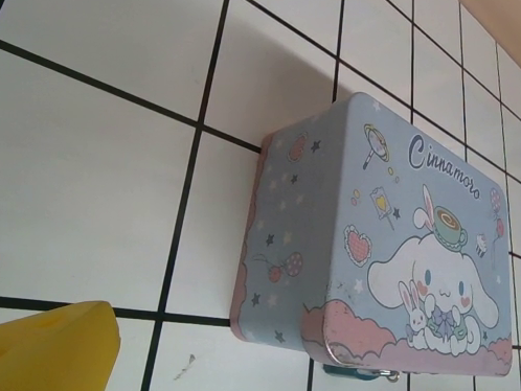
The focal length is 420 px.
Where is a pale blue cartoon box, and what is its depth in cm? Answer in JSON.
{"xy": [374, 268], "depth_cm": 19.1}
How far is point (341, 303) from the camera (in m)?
0.173
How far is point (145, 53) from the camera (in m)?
0.215
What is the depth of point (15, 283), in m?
0.159
